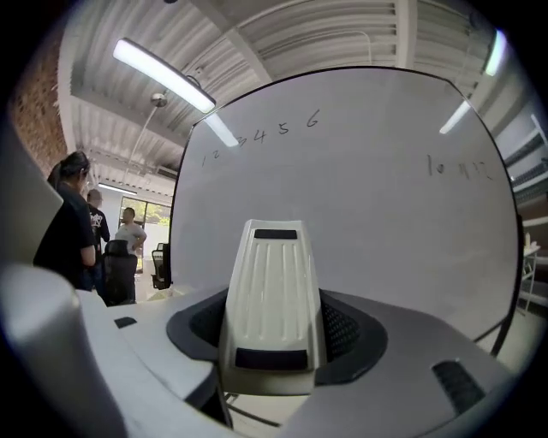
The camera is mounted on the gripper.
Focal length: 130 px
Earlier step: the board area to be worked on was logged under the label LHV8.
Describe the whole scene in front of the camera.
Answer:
A large white board with handwritten numbers fills most of the view, with a white ribbed piece and grey and black parts in front of it. A few people stand in the room on the left. Bright strip lights hang from a white ceiling.
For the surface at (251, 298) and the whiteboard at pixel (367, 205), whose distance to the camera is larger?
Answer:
The whiteboard at pixel (367, 205)
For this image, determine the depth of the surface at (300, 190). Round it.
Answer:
Approx. 0.24 m
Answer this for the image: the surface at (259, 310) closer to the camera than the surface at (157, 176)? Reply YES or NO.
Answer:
YES
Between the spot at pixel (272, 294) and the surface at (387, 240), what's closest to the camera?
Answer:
The spot at pixel (272, 294)
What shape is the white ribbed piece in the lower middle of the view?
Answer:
Long and tapered, narrower at the top
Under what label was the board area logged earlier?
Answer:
The board area was logged under the label LHV8.
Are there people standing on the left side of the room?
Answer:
Yes, a few people are standing on the left.
